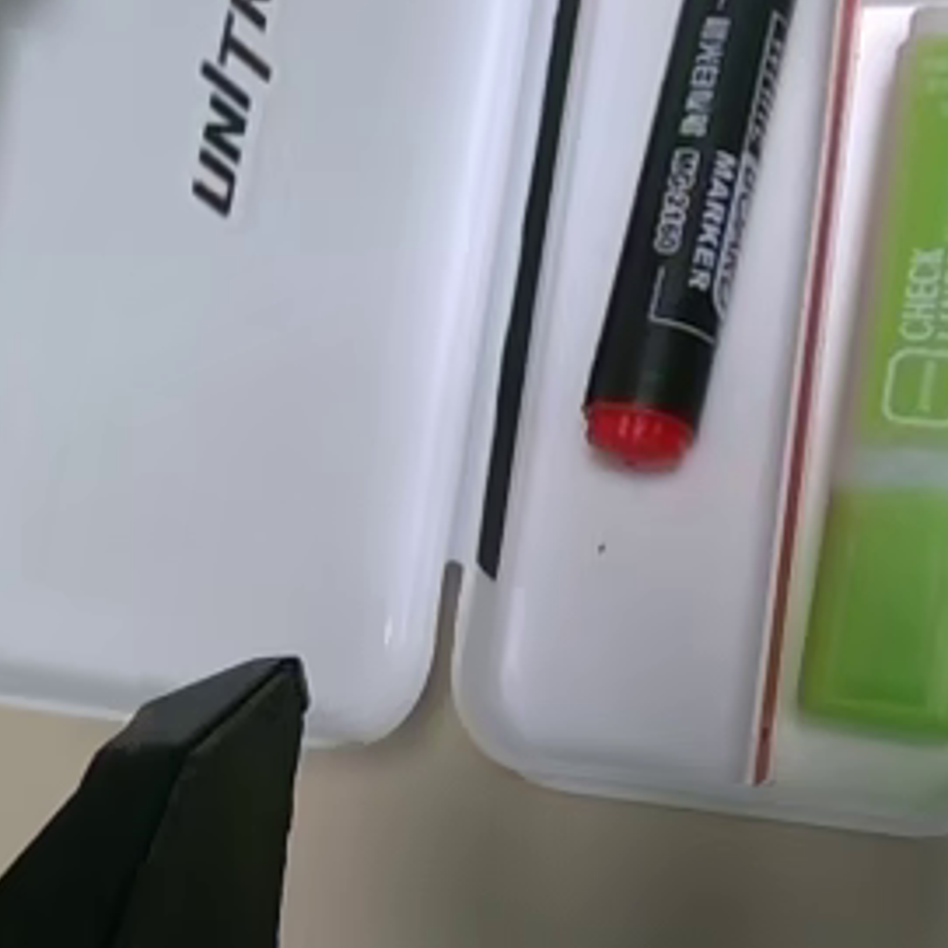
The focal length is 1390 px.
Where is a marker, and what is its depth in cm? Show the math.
Position in the image: (715, 106)
Edge pixels: (657, 116), (762, 141)
Size in the image = sqrt((762 - 657)^2 + (141 - 116)^2) = 108 px
Physical size ≈ 1.7 cm
Distance = focal length * physical size / size in the image = 1390 * 1.7 / 108 = 21.9 cm
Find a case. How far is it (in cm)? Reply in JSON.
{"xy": [274, 113], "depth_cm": 19.7}
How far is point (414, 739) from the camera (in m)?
0.215
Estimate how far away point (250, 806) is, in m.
0.110
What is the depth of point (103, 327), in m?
0.180
